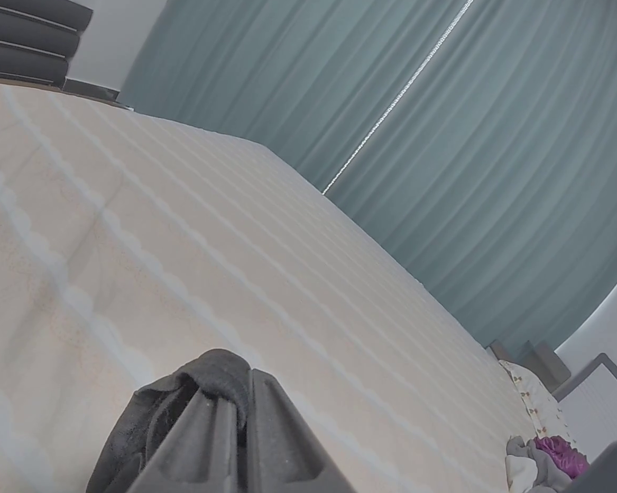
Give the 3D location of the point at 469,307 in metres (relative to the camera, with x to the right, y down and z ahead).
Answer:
(0.902, 0.337, 1.455)

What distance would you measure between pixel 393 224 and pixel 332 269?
101.8 centimetres

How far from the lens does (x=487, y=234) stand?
1344 mm

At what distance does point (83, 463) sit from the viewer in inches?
2.96

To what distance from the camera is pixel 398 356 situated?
0.41m

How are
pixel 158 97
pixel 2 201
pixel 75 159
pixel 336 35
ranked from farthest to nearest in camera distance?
pixel 158 97 > pixel 336 35 > pixel 75 159 > pixel 2 201

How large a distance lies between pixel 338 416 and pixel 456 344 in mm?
714

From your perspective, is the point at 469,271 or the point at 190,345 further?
the point at 469,271

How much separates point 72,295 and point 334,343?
0.874 ft

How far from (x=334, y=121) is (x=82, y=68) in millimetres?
1662

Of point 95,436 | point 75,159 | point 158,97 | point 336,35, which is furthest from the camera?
point 158,97

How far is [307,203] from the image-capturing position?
792 millimetres

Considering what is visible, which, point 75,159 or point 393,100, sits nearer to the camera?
point 75,159

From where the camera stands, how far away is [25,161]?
159mm

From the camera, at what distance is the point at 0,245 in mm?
103

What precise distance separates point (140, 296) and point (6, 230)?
0.11 meters

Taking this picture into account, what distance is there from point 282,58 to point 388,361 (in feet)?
5.02

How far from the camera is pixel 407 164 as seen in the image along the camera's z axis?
1340 mm

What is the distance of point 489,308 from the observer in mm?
1436

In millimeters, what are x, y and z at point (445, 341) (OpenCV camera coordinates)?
(380, 255, 714)

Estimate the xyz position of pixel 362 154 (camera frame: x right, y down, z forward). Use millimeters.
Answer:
(283, -458, 1368)

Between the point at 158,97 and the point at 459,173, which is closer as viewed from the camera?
the point at 459,173

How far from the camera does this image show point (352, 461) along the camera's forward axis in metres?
0.19
